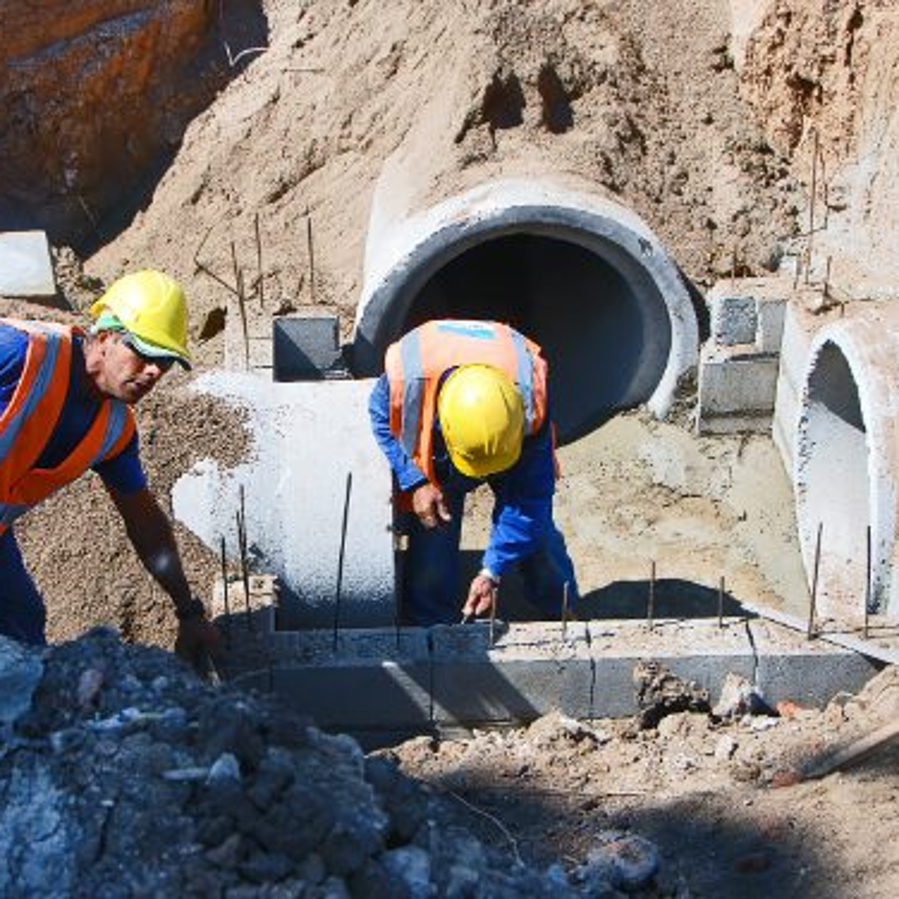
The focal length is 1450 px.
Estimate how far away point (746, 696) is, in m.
4.695
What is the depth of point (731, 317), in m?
6.824
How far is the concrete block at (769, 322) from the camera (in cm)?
672.3
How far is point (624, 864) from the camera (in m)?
3.250
